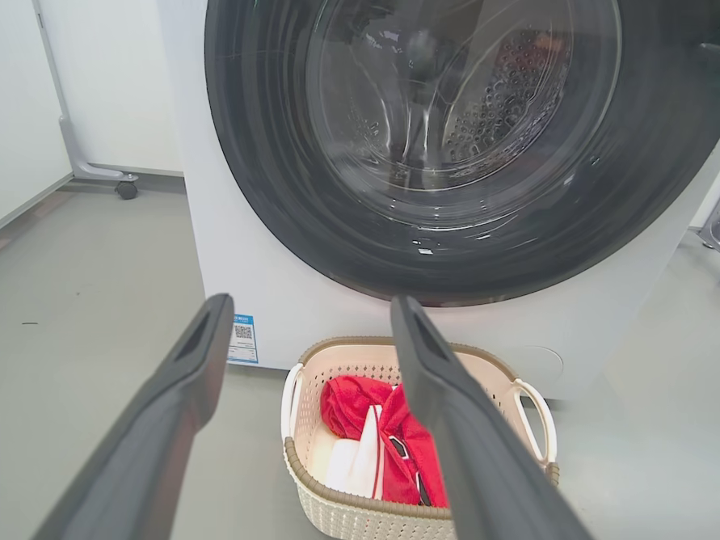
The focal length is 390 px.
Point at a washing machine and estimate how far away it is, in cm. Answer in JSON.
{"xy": [453, 114], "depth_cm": 42.0}
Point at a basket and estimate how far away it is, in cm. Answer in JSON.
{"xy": [349, 516], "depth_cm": 37.4}
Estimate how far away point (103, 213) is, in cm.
110.6
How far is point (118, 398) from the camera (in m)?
0.60
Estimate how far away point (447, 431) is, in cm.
6.9
